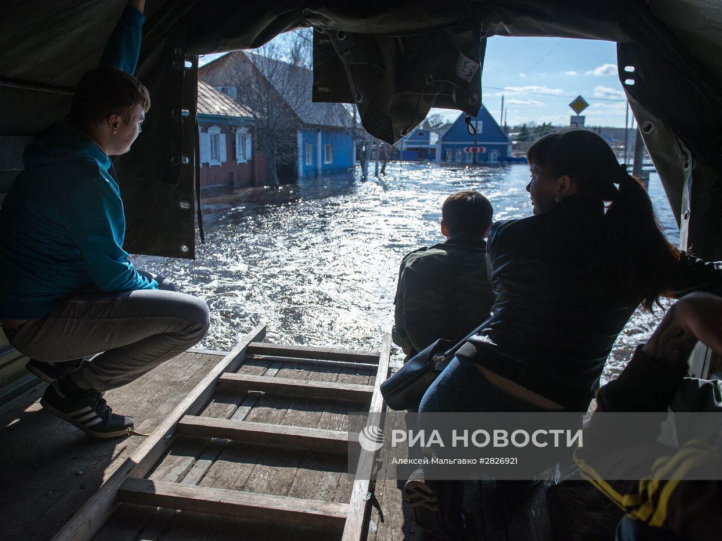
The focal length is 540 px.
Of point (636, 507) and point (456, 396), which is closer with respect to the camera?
point (636, 507)

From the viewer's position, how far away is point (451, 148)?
60230 mm

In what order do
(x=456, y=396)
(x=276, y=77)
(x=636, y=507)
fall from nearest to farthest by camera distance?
(x=636, y=507), (x=456, y=396), (x=276, y=77)

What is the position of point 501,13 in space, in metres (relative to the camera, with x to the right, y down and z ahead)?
(0.90, -1.64, 3.49)

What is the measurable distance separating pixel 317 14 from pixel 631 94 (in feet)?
6.86

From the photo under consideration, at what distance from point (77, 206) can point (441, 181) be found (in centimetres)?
3167

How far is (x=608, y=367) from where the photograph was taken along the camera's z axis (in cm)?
630

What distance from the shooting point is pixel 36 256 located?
2.58 metres

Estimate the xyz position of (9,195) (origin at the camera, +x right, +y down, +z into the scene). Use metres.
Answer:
(-1.71, -0.36, 2.60)

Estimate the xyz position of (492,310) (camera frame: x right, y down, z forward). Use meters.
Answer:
(0.57, 0.17, 2.38)

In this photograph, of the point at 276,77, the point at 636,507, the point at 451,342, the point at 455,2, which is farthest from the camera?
the point at 276,77

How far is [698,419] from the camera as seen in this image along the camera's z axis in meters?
2.38

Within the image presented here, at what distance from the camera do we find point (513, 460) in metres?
2.51

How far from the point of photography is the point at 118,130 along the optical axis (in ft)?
8.90

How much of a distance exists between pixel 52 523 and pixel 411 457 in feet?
5.82

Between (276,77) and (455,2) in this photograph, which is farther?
(276,77)

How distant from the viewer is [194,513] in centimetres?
255

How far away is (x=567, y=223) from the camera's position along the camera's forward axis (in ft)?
6.94

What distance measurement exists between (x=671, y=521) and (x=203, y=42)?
3.77 meters

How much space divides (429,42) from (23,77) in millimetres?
2534

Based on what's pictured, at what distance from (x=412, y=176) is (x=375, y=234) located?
24504 mm

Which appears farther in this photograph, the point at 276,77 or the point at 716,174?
the point at 276,77

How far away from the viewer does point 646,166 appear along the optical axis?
56037mm
